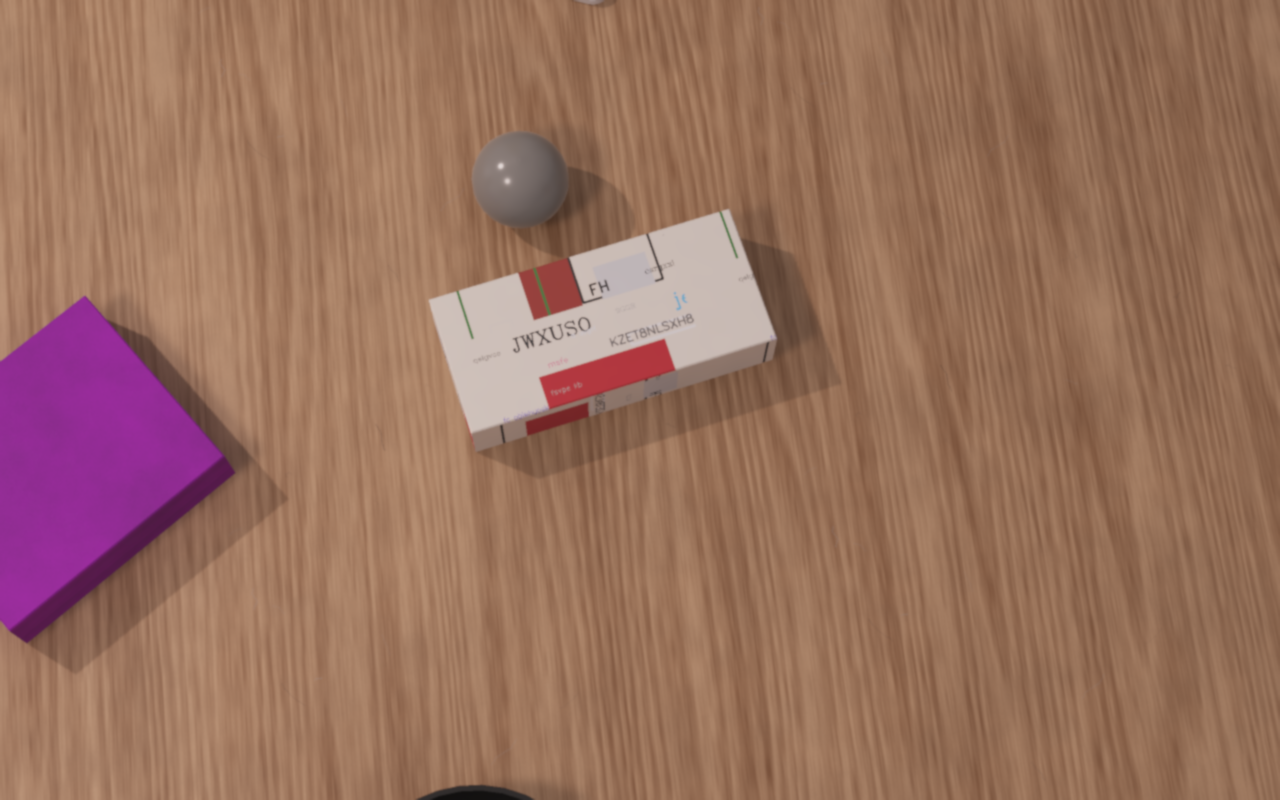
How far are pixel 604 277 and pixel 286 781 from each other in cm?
33.2

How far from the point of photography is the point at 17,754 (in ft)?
3.83

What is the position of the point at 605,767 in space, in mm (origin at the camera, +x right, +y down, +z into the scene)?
(-19, 202, 1171)

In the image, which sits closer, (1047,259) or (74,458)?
(74,458)

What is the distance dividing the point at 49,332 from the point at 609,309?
0.32 meters

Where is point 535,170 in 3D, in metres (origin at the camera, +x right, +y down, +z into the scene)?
(-0.060, -0.131, 1.216)

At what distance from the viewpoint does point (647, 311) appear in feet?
3.96

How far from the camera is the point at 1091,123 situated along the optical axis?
4.227 ft

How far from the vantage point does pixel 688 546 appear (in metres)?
1.21

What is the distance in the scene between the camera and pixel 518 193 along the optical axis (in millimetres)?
1216

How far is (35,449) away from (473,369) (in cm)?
24.7

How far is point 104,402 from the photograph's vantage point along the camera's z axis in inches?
46.85

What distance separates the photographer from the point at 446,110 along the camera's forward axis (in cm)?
128.6

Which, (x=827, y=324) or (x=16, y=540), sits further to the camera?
(x=827, y=324)

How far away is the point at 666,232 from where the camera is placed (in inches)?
48.11

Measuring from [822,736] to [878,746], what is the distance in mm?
31

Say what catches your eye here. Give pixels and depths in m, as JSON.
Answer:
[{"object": "box", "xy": [87, 465], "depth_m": 1.179}]
